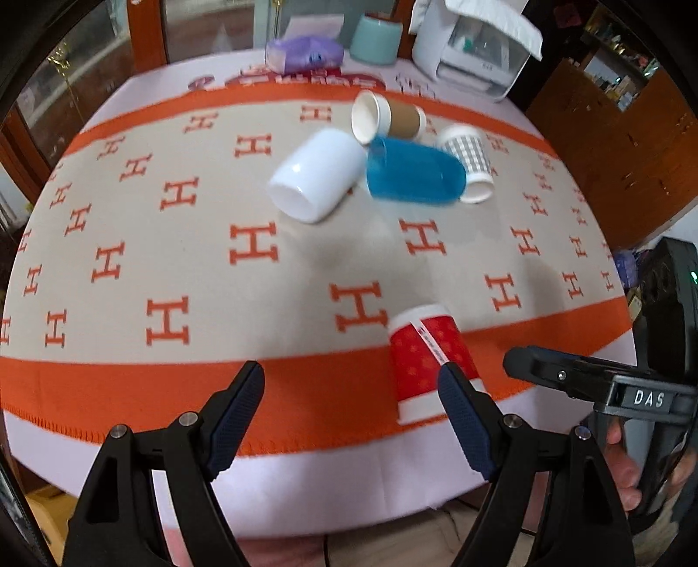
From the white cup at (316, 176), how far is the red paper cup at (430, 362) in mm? The Euclidean distance from the white cup at (316, 176) to the red paper cup at (430, 362) measures 175mm.
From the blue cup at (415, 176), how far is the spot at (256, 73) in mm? The Euclidean distance from the blue cup at (415, 176) to the spot at (256, 73) measures 419mm.
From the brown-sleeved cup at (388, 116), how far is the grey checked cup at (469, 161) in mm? The Euclidean distance from the brown-sleeved cup at (388, 116) to the grey checked cup at (469, 161) measures 111mm.
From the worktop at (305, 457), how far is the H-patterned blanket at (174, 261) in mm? The Euclidean distance from the worktop at (305, 457) to the H-patterned blanket at (174, 261) measures 210mm.
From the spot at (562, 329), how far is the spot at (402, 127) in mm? The Euclidean distance from the spot at (562, 329) to the spot at (402, 127) measures 337mm.
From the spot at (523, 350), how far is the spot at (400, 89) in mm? The Euclidean distance from the spot at (523, 350) to the spot at (400, 89) measures 528mm.
